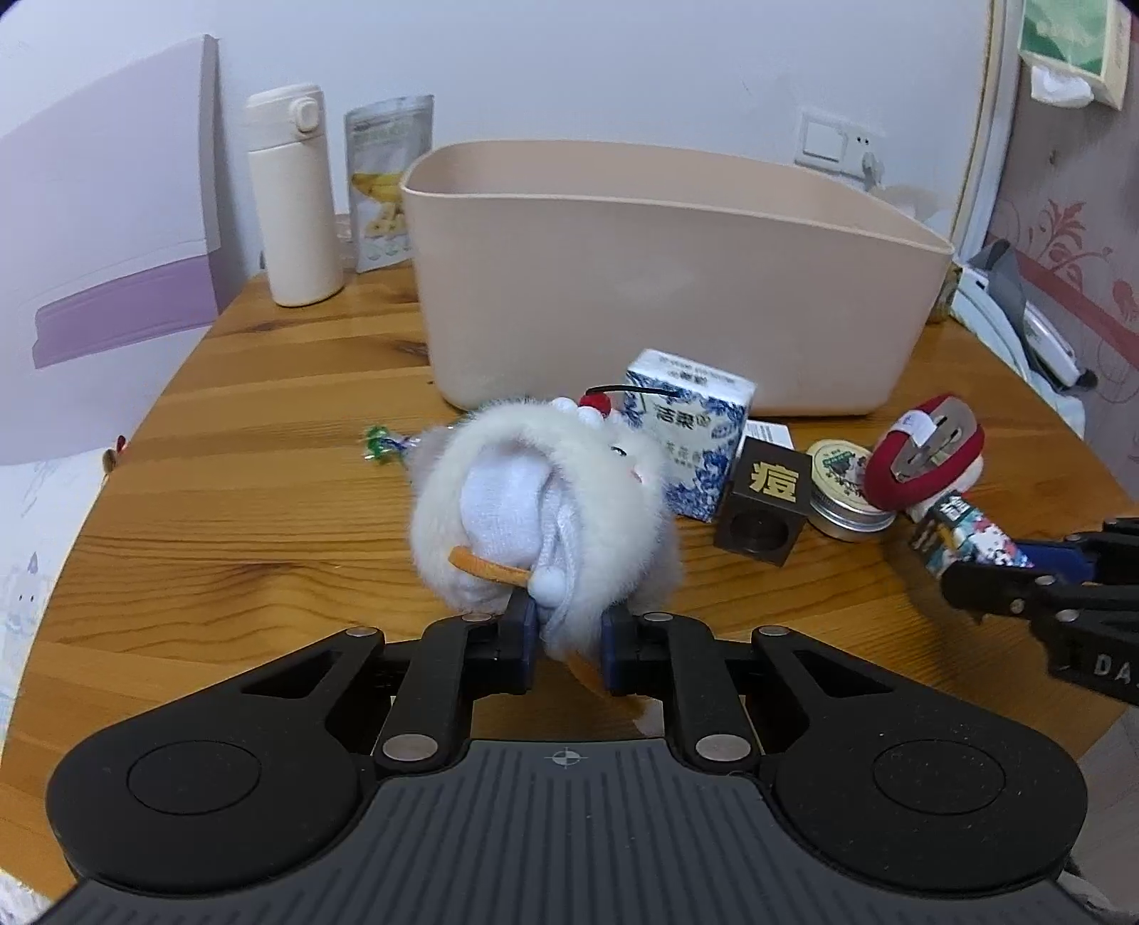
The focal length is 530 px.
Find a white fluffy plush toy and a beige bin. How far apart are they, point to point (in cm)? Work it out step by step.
White fluffy plush toy: pixel (539, 496), depth ~ 13.4 cm
Beige bin: pixel (563, 258), depth ~ 20.3 cm
Gap across the image ~ 9.1 cm
Depth gap = 20.3 - 13.4 = 6.9 cm
Total distance = sqrt(gap across the image**2 + depth gap**2) = sqrt(9.1**2 + 6.9**2) = 11.4 cm
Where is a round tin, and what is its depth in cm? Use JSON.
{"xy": [840, 511], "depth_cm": 21.2}
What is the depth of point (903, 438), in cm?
21.7
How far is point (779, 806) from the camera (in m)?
0.048
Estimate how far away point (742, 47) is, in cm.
52.0
